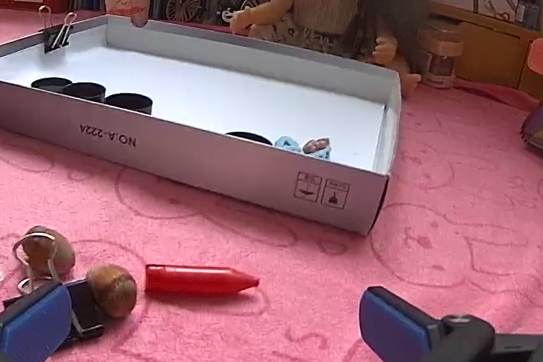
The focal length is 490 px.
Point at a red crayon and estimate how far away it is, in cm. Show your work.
Location: (161, 278)
Endpoints: (146, 279), (258, 283)
Apparent size = sqrt((258 - 146)^2 + (283 - 279)^2) = 112 px
Physical size: about 4.5 cm
Distance from the camera = focal length * physical size / apparent size = 490 * 4.5 / 112 = 19.7 cm
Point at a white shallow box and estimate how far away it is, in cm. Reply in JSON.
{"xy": [209, 84], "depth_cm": 41.9}
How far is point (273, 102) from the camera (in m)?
0.40
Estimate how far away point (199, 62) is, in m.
0.47
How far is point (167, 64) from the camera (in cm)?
45.8
